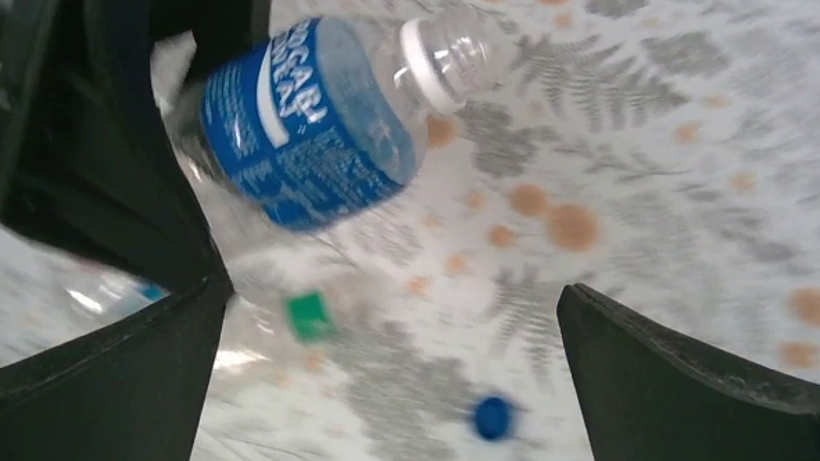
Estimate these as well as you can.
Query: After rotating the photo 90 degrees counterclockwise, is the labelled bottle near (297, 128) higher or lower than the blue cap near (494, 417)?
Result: lower
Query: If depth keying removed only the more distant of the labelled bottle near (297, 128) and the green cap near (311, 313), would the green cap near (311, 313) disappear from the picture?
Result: yes
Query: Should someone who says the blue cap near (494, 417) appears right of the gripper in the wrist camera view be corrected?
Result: no
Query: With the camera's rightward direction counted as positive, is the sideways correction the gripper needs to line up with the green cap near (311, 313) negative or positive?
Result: negative
